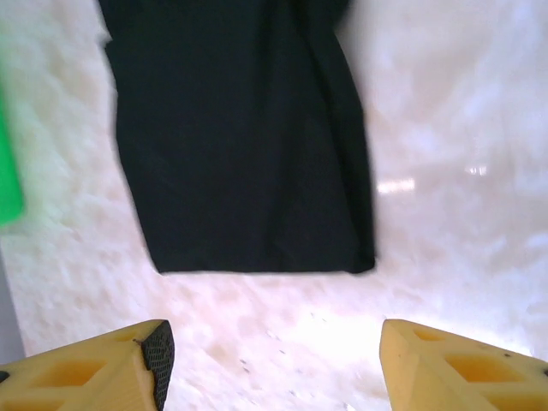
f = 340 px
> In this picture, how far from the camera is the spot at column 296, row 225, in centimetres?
23.8 centimetres
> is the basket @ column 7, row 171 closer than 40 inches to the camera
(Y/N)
Y
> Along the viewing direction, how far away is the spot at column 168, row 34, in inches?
10.8 inches
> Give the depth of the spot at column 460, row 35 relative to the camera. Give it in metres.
0.176 metres
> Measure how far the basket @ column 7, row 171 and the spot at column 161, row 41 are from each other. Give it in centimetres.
39.2 centimetres
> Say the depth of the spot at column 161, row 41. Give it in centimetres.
28.0 centimetres
